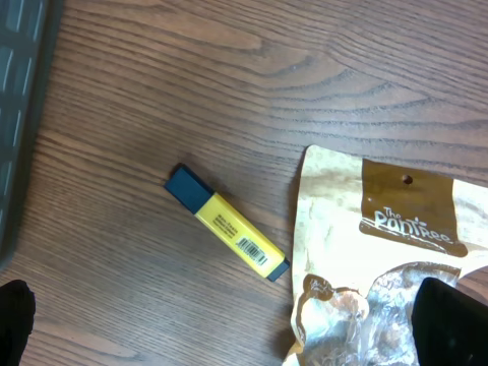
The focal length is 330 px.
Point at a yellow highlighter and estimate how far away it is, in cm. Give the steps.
Location: (192, 192)
Opposite edges: (173, 174), (281, 272)
Size in the image = sqrt((281 - 173)**2 + (272 - 174)**2) = 146 px
Actual size ~ 11.4 cm
Distance from the camera = focal length * actual size / size in the image = 330 * 11.4 / 146 = 25.8 cm
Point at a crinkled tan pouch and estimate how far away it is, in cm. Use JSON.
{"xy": [401, 225], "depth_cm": 22.5}
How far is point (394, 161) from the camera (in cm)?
25.2
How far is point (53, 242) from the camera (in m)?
0.286
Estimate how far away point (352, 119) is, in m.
0.251
